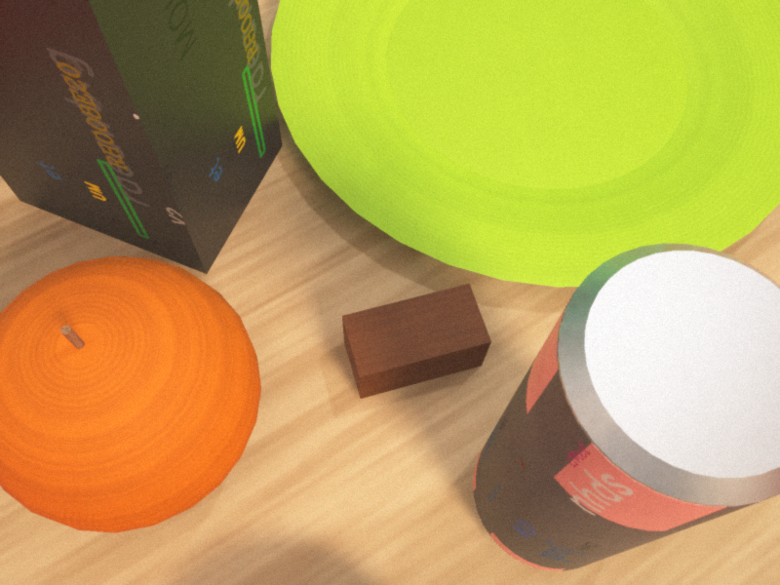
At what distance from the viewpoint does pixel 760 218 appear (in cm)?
29.1

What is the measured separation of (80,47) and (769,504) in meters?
0.262

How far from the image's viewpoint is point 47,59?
0.644 feet

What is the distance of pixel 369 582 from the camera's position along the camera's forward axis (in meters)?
0.243

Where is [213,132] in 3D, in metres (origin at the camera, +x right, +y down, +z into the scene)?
(-0.060, -0.055, 0.250)

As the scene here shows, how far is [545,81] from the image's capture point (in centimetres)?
33.3

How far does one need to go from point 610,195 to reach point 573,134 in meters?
0.035

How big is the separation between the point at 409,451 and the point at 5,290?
169mm

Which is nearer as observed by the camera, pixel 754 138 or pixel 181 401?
pixel 181 401

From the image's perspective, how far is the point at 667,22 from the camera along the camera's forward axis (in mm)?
351

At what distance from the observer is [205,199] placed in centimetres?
26.3

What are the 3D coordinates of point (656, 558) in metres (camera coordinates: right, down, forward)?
(0.090, 0.090, 0.249)

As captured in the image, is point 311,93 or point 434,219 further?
point 311,93

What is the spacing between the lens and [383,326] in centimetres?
25.7

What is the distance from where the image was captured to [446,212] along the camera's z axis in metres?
0.292

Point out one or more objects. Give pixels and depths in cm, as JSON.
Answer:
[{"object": "block", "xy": [415, 340], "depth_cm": 25.4}]

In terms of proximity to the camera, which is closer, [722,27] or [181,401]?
[181,401]

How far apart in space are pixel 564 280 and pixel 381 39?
0.147 m
